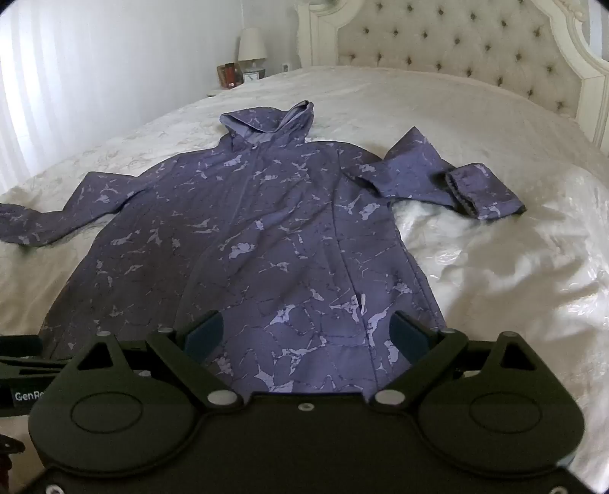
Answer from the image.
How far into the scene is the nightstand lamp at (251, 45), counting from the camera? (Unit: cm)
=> 142.5 cm
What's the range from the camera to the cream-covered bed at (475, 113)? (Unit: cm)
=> 66.1 cm
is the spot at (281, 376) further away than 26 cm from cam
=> No
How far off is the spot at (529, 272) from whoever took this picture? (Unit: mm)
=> 251 mm
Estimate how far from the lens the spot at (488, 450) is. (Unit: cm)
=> 3.6 cm
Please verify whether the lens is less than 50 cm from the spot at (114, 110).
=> No
